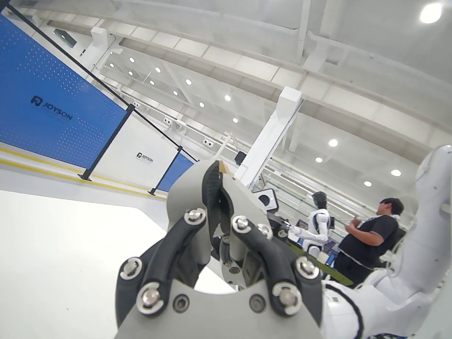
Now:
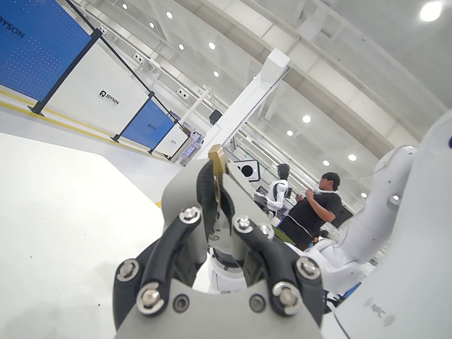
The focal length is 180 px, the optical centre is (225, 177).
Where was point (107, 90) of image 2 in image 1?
[143, 152]
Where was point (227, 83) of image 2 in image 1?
[246, 126]
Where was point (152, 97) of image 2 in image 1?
[181, 150]
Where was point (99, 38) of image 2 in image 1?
[133, 111]
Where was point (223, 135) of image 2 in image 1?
[251, 173]
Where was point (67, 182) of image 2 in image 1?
[105, 235]
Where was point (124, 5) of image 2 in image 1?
[151, 82]
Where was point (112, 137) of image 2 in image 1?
[149, 192]
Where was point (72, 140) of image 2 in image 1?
[115, 198]
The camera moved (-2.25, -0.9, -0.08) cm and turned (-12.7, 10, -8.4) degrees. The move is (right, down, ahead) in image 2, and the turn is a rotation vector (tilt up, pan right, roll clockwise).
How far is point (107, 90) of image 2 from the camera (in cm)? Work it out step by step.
Match in image 1: (143, 152)
Lens distortion: small
Corrected for the turn = (143, 152) rotated by (12.7, -10, 8.4) degrees = (102, 87)
Disparity in x = 102 - 107 = -5 px, too small to triangulate
Depth by eye ≈ 248.8 cm
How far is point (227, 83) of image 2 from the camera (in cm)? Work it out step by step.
Match in image 1: (246, 126)
Lens distortion: small
Corrected for the turn = (246, 126) rotated by (12.7, -10, 8.4) degrees = (226, 82)
Disparity in x = 226 - 227 = -1 px, too small to triangulate
Depth by eye ≈ 577.3 cm
